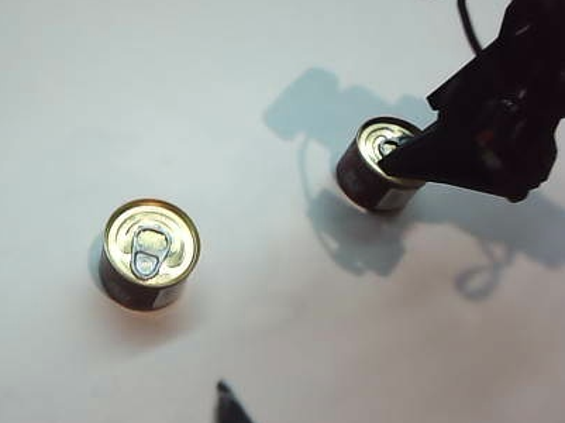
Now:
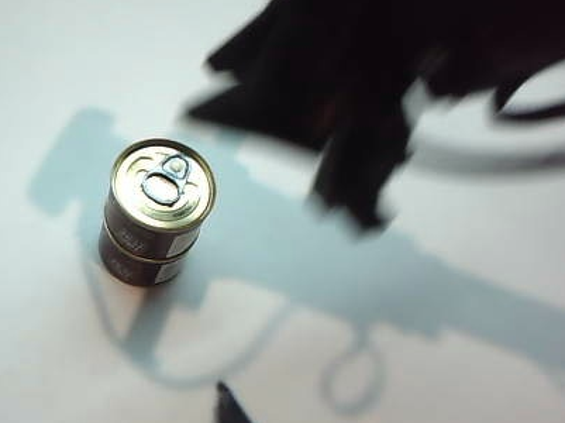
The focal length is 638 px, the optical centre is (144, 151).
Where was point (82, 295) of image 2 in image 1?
[81, 318]
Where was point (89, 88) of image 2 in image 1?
[89, 110]
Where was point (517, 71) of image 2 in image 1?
moved
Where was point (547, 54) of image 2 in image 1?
moved
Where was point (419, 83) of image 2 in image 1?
moved
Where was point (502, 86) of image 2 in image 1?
moved
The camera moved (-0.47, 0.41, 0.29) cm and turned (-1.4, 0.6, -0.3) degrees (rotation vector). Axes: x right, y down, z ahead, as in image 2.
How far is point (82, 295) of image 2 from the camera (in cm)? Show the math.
Match in image 1: (81, 318)
Lens distortion: small
Without the rotation = (81, 318) rotated by (1.4, -0.6, 0.3) degrees = (74, 301)
Parallax in x = 74 - 82 = -8 px, too small to triangulate
Depth ≈ 36.0 cm
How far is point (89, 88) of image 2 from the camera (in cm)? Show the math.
Match in image 1: (89, 110)
Lens distortion: small
Without the rotation = (89, 110) rotated by (1.4, -0.6, 0.3) degrees = (82, 94)
Parallax in x = 82 - 89 = -7 px, too small to triangulate
Depth ≈ 44.6 cm
